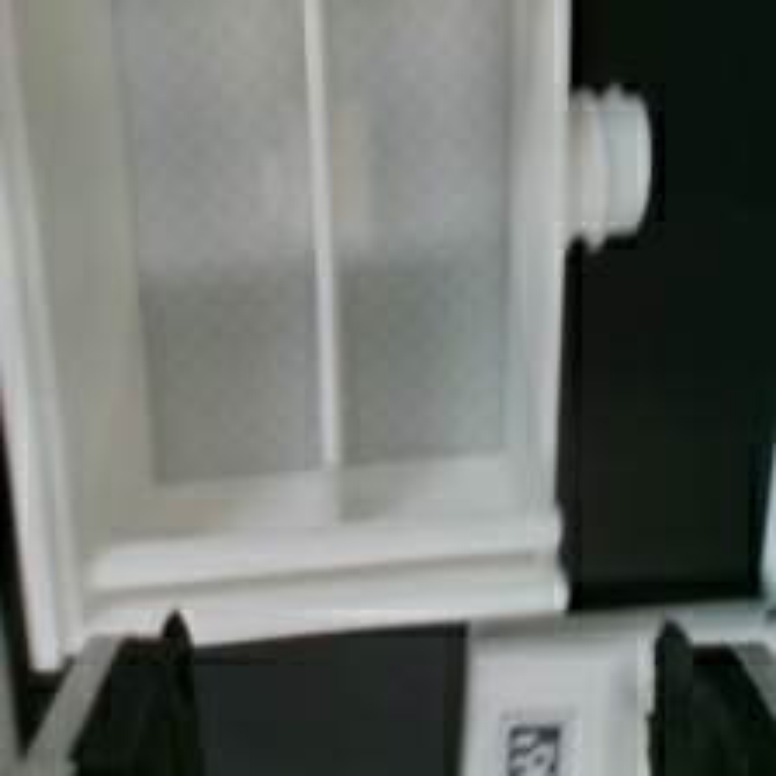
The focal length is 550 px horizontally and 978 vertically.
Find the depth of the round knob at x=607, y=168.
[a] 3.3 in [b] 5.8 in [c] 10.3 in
b
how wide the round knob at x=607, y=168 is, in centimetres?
2.2 cm.
